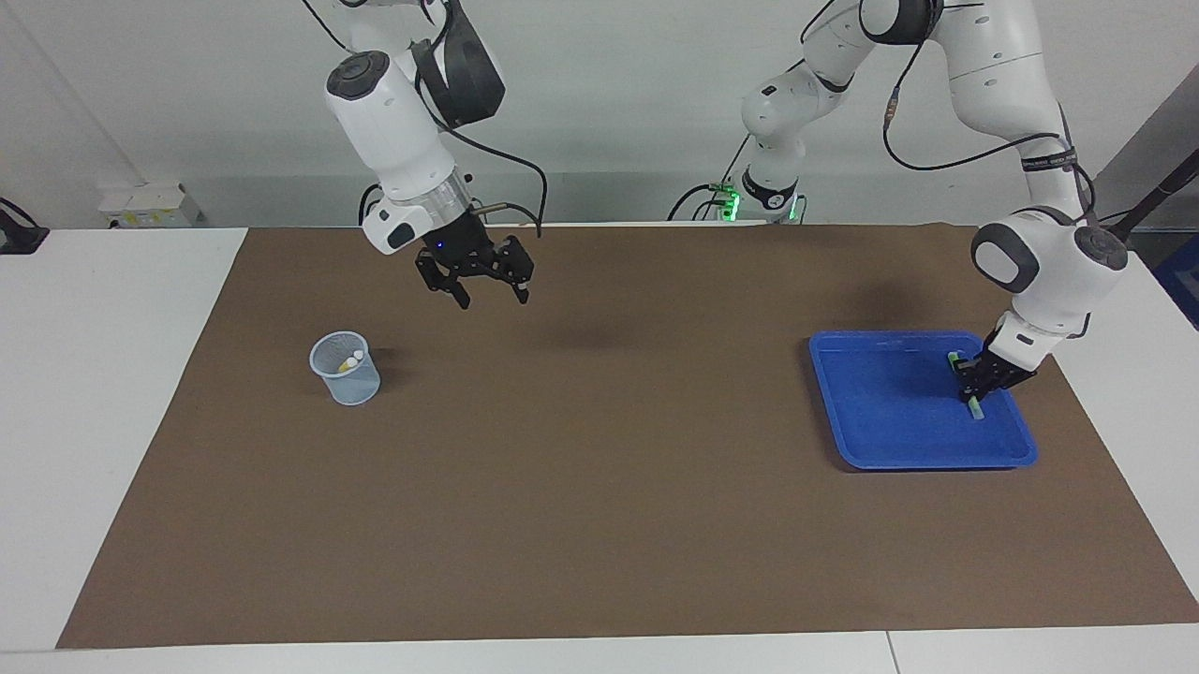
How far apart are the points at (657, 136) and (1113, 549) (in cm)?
147.2
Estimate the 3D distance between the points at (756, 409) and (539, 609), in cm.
47.7
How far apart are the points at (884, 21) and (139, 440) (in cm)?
131.8
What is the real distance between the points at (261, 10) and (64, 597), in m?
1.355
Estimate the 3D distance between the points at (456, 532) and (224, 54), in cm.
147.4
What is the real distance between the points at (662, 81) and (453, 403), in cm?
117.0
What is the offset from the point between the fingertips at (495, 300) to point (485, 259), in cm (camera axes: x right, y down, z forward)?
0.3, -4.8, -8.3
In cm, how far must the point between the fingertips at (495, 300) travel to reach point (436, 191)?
21.6
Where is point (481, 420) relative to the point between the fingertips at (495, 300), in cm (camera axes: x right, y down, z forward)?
-5.0, 19.3, 15.0
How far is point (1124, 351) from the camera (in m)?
1.085
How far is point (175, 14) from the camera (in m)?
1.443
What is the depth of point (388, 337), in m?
1.066
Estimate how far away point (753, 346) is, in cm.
106.9
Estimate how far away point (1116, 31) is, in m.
1.595
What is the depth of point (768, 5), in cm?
149.5
